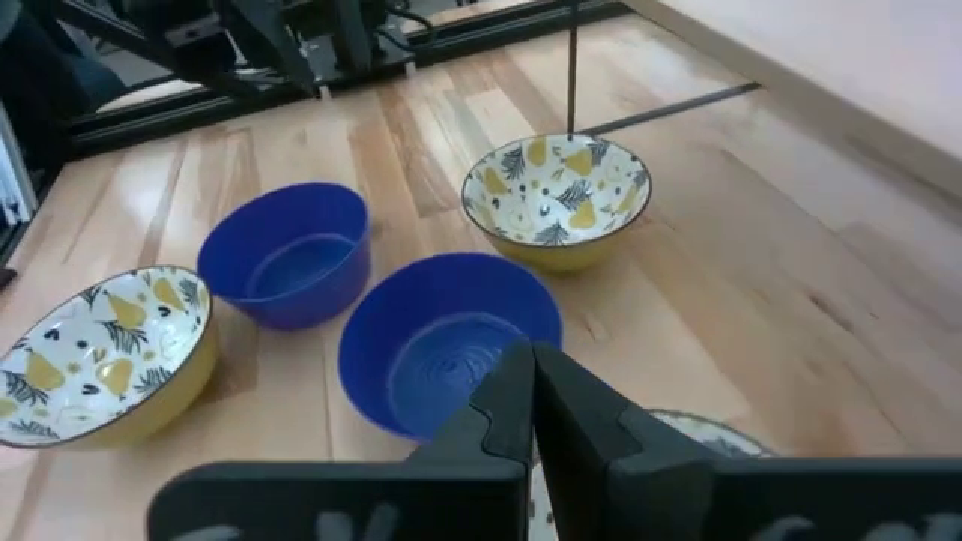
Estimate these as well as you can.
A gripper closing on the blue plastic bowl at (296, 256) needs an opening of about 0.117 m.
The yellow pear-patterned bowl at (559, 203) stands 0.056 m high.
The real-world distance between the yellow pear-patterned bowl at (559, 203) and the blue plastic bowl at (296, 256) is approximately 0.209 m.
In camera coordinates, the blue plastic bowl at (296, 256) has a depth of 0.385 m.
